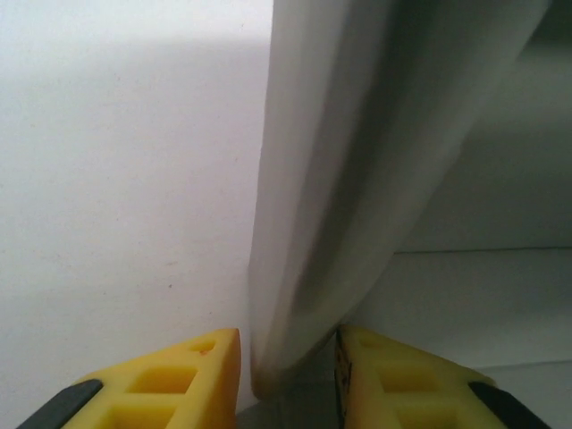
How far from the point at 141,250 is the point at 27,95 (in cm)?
7.7

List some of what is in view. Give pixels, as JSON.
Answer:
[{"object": "bowed card panel", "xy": [357, 179]}]

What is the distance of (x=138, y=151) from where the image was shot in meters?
0.127

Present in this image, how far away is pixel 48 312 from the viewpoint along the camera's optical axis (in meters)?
0.101

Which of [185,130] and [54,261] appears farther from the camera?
[185,130]

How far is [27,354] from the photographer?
9.6 centimetres

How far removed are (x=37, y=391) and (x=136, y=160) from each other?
0.248 ft

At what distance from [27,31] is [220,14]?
0.261ft

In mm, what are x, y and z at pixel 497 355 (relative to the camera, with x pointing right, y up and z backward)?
(70, -46, -113)

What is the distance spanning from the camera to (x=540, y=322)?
119 millimetres

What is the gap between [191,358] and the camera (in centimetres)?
7.1

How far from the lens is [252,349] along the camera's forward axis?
10.2 cm

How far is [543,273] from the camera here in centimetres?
12.4

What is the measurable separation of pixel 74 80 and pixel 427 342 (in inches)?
6.24

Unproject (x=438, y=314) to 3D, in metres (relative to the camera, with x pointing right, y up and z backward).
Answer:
(0.050, -0.032, -0.113)

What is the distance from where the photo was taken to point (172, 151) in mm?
129

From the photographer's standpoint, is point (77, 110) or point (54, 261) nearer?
point (54, 261)

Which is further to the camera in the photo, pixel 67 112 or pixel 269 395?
pixel 67 112
